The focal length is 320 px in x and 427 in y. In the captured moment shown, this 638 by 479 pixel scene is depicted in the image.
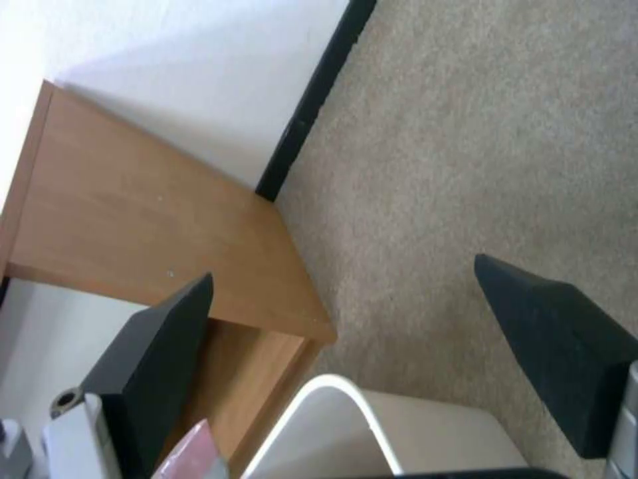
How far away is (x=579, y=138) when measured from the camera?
1.270 ft

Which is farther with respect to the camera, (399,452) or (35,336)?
(35,336)

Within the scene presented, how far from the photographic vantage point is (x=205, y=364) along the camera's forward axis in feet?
2.282

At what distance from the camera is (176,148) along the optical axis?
2.029ft

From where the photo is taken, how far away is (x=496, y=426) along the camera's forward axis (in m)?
0.355

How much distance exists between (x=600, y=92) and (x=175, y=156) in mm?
634

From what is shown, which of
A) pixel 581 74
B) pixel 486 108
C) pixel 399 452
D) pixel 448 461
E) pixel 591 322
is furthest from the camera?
pixel 486 108

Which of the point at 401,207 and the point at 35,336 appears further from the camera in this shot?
the point at 401,207

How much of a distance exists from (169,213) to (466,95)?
465mm

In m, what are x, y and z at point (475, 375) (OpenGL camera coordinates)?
(0.199, -0.129, -0.415)

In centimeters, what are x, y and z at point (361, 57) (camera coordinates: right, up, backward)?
(8.4, 28.2, -65.9)

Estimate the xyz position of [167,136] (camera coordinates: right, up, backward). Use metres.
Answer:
(-0.286, 0.148, -0.604)

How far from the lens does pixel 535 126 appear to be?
0.422 meters

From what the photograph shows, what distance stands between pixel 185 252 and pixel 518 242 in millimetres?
435

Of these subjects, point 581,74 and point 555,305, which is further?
point 581,74

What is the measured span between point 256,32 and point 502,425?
594mm

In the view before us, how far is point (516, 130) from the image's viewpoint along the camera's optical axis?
437 millimetres

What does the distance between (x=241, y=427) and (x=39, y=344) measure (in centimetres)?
34.7

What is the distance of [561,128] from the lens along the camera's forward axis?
0.401 metres

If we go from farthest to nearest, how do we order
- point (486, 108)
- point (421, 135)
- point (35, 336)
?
point (421, 135)
point (486, 108)
point (35, 336)

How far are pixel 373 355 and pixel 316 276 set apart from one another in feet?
0.565

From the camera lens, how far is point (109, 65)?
1.671 feet

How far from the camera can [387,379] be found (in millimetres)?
496
